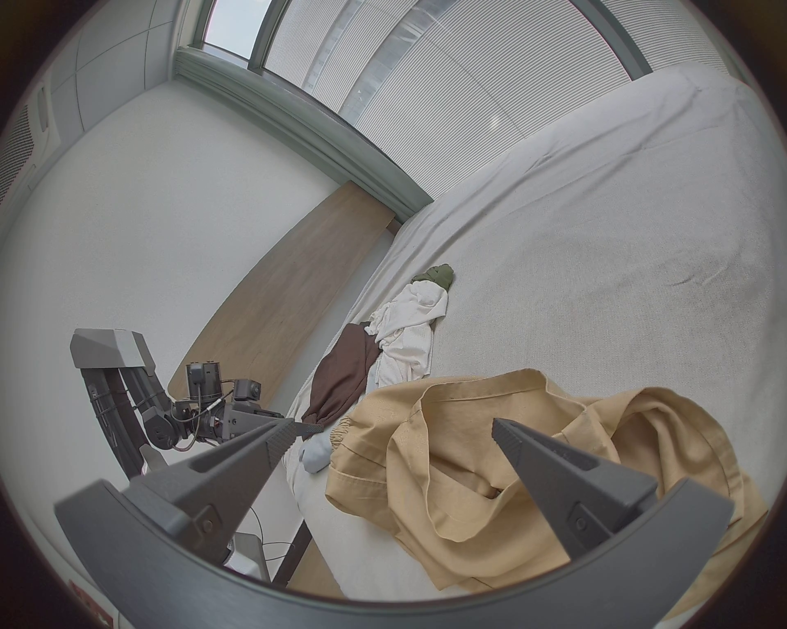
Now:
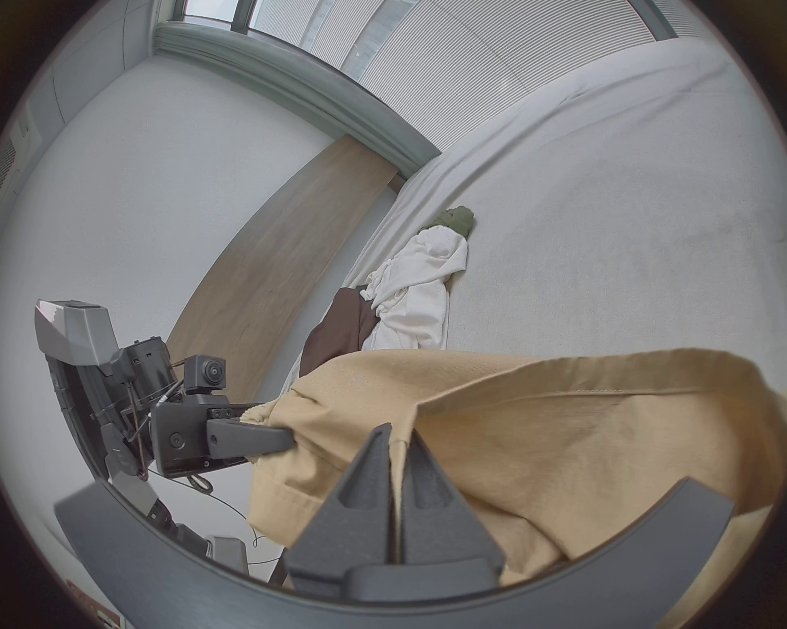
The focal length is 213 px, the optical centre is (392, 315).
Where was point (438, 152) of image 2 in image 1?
[430, 200]
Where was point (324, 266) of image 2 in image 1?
[329, 302]
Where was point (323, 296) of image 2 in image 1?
[327, 328]
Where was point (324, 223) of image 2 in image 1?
[330, 263]
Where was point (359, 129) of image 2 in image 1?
[362, 177]
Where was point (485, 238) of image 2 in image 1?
[461, 291]
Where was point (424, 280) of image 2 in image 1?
[415, 323]
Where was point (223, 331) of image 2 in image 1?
[237, 356]
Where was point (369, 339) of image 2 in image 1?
[374, 366]
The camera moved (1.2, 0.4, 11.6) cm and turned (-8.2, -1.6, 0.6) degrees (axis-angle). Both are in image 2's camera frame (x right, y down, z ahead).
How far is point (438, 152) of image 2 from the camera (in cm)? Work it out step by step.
Same point in image 1: (430, 200)
Lens distortion: too large to triangulate
Depth ≈ 94.7 cm
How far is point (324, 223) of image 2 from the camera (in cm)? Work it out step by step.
Same point in image 1: (330, 263)
Lens distortion: small
Without the rotation = (330, 263) rotated by (8.2, 1.6, -0.6) degrees = (333, 231)
Parallax in x = 333 - 324 = 9 px, too small to triangulate
Depth ≈ 88.1 cm
